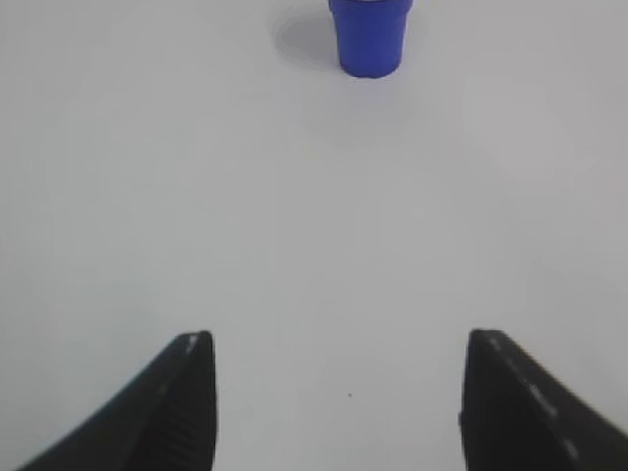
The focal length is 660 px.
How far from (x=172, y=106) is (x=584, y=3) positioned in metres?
0.351

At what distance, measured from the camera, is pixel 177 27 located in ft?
1.857

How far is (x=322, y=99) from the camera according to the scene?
50.3cm

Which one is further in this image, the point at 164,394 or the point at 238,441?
the point at 238,441

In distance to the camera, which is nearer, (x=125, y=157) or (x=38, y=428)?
(x=38, y=428)

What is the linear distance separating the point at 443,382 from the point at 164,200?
0.219m

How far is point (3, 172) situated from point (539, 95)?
0.392m

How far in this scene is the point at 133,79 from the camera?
529 millimetres

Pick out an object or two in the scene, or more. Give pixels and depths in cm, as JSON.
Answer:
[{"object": "cup", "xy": [371, 2], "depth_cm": 44.7}]

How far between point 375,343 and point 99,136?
261mm

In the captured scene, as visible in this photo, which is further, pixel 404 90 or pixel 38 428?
pixel 404 90

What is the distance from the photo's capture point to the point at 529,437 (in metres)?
0.091

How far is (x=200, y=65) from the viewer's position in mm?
535

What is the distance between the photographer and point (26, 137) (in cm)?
49.7

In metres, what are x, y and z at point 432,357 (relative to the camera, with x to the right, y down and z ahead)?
(0.066, 0.068, 0.373)

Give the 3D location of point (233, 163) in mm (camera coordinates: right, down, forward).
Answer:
(-57, -51, 470)

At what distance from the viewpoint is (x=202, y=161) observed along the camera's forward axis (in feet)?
1.550

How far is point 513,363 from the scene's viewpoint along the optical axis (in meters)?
0.100
